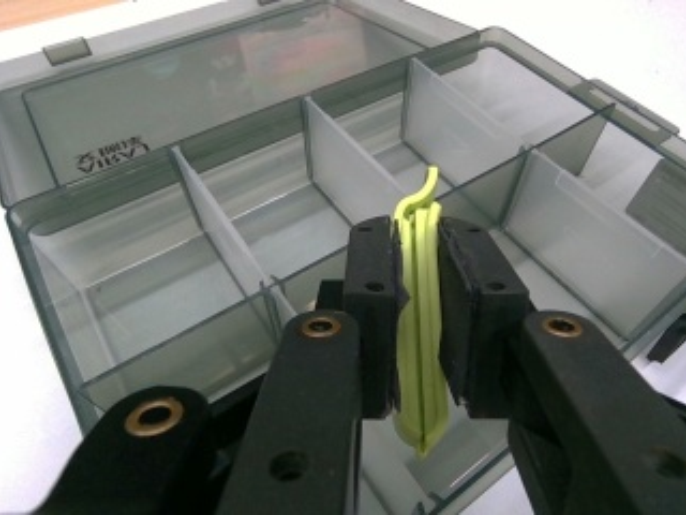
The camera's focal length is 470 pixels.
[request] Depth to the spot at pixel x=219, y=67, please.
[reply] approx. 10 inches
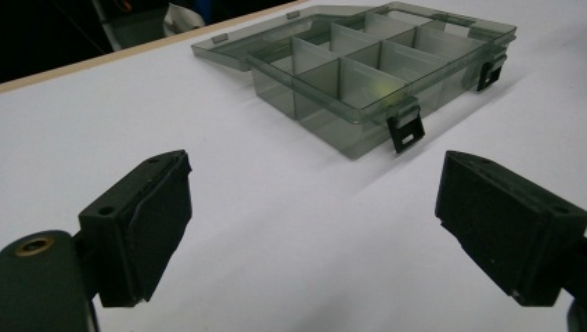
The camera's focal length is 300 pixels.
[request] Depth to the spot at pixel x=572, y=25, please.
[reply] approx. 14 inches
